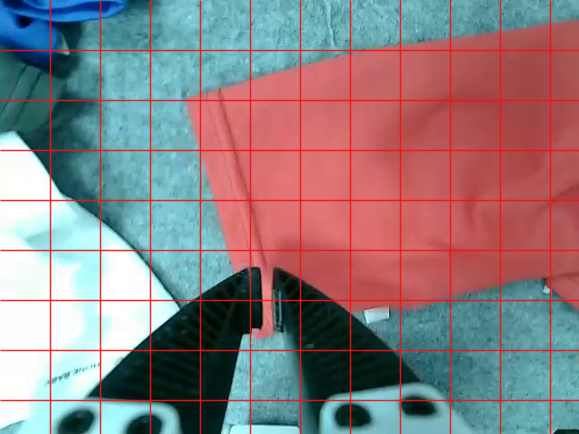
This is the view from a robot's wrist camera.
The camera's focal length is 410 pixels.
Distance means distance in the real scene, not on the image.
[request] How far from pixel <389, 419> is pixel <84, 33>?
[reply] 23.3 centimetres
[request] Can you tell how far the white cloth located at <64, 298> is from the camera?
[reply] 22.6 centimetres
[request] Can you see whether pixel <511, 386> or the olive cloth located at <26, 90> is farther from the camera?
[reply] Pixel <511, 386>
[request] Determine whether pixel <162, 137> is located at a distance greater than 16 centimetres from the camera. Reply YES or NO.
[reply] YES
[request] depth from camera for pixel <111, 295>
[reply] 23.7 centimetres
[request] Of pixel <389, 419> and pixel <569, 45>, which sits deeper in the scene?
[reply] Pixel <569, 45>
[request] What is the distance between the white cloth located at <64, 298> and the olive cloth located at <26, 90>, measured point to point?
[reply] 11.0 centimetres
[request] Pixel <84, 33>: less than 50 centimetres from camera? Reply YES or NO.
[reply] YES
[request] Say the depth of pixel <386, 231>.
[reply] 22.3 centimetres
